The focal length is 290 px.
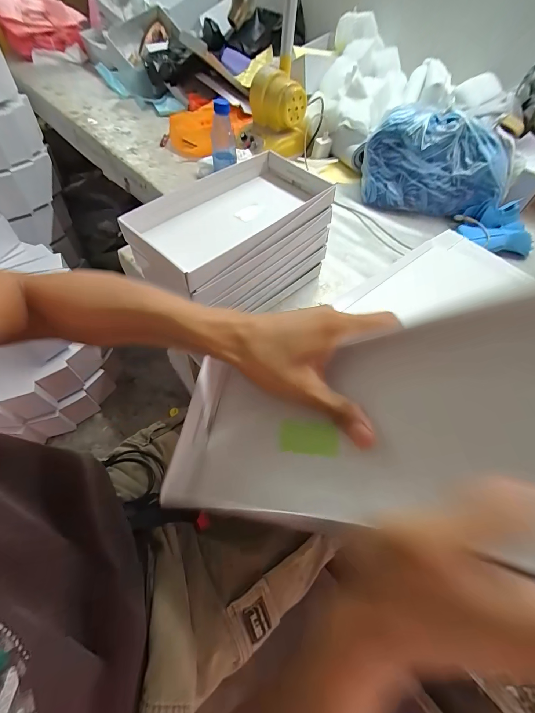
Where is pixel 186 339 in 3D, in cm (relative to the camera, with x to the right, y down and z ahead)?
(-6.5, -1.4, 23.5)

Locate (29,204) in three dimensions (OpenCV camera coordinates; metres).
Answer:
(-0.899, -0.576, 1.110)

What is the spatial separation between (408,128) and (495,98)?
42.1 centimetres

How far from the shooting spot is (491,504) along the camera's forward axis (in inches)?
4.73

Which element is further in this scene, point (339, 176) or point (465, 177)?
point (339, 176)

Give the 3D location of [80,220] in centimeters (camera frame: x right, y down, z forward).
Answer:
(-99.0, -71.8, 155.6)

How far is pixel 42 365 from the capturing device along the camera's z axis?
927 millimetres

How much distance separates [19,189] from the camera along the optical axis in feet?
3.496

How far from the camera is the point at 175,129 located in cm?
98.9

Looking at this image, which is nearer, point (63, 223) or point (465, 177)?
point (465, 177)

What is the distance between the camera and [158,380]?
123.4cm

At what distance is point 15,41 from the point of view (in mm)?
1383

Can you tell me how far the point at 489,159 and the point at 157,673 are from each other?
1050 mm

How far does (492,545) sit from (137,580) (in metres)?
0.428

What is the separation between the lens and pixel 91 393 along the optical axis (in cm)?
108.6

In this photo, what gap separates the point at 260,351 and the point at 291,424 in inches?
2.62

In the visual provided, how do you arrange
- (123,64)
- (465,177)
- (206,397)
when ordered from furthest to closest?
1. (123,64)
2. (465,177)
3. (206,397)

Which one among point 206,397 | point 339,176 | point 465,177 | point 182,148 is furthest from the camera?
point 182,148

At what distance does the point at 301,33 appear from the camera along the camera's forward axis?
1057 millimetres

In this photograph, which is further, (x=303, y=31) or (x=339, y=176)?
(x=303, y=31)

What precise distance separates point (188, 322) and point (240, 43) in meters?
1.656

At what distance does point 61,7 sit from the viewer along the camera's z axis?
142.0 cm

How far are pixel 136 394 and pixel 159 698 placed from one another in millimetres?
1001
